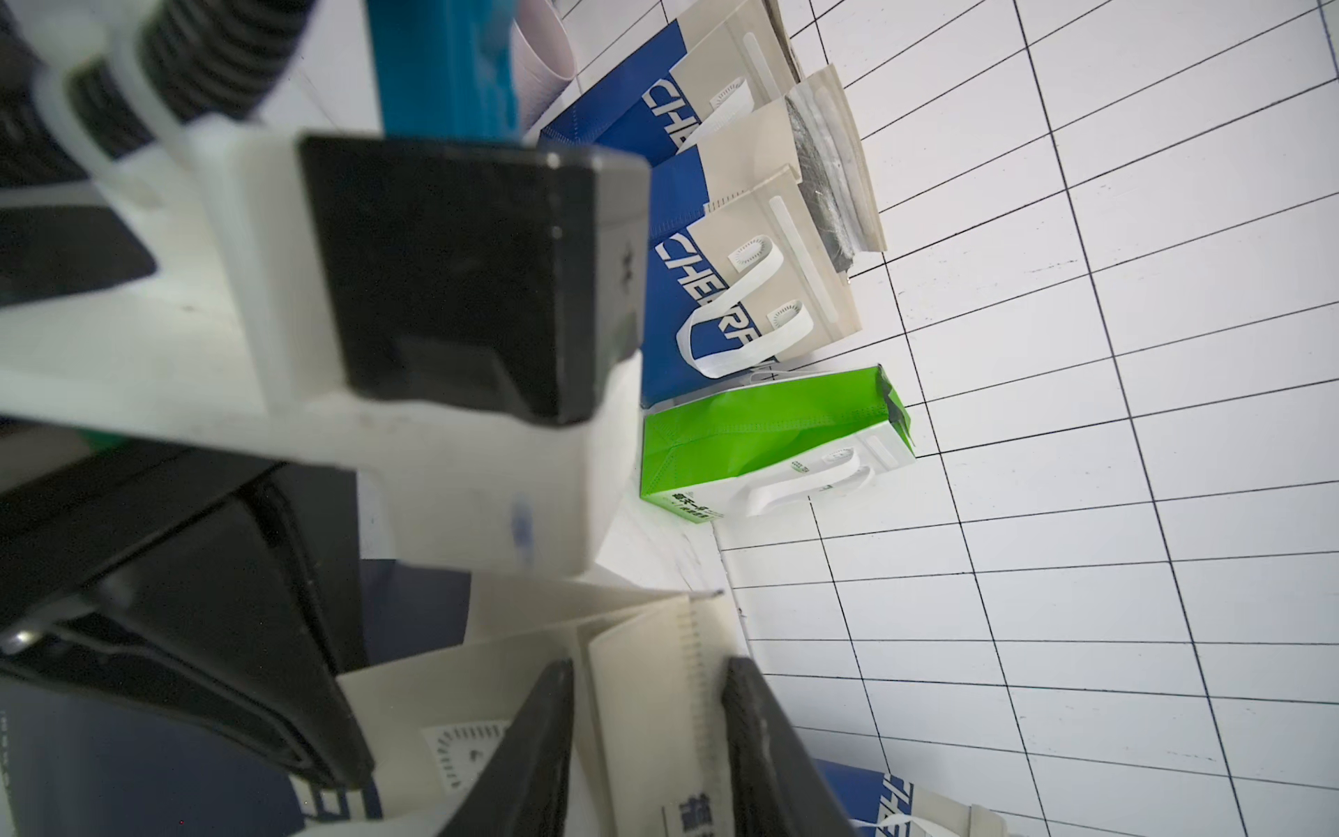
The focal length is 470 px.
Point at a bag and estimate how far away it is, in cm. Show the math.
Position in the image: (764, 446)
Opposite edges: (759, 384), (785, 503)
Size in pixels = √((785 - 759)² + (503 - 384)²) = 122 px
Physical size ≈ 11.6 cm
Distance from the camera = focal length · physical size / size in pixels = 470 · 11.6 / 122 = 44.7 cm
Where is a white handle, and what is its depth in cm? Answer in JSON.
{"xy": [727, 361], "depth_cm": 46.4}
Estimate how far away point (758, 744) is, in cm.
7.2
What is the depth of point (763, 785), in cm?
7.0
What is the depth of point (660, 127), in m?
0.44
